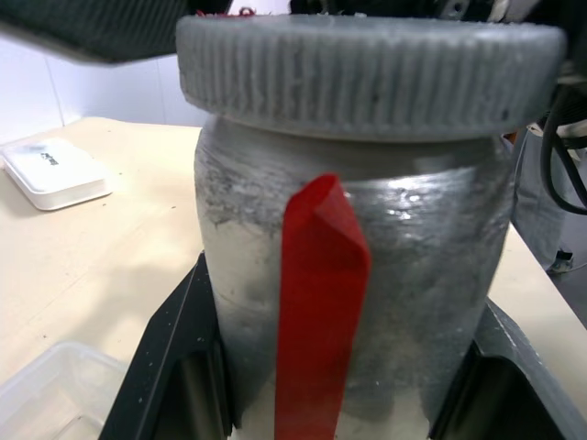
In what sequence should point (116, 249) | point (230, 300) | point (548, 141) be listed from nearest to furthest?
1. point (230, 300)
2. point (548, 141)
3. point (116, 249)

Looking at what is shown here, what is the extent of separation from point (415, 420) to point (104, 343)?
241mm

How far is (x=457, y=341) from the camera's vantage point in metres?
0.058

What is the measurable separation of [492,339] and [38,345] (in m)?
0.280

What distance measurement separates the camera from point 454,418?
0.064m

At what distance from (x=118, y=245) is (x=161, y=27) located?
318 millimetres

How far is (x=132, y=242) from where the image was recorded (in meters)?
0.350

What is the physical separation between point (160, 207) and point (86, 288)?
0.463 feet

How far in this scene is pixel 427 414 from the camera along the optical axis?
2.47 inches

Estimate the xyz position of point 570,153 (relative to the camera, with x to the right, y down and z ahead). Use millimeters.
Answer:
(197, -48, 254)

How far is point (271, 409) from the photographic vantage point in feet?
0.200

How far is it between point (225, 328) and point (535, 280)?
14.60 inches

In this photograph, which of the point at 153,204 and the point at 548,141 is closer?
the point at 548,141

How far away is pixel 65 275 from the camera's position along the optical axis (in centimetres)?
30.3

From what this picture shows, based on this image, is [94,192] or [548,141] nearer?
[548,141]

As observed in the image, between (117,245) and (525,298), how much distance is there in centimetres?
37.7

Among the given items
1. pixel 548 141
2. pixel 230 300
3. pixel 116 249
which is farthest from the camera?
pixel 116 249

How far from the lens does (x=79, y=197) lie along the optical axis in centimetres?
39.9

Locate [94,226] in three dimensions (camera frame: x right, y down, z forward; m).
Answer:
(-0.206, 0.006, 0.372)

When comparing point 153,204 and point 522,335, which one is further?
point 153,204

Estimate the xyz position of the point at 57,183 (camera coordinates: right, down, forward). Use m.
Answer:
(-0.254, -0.041, 0.386)

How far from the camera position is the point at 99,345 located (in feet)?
0.799

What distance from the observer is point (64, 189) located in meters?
0.382
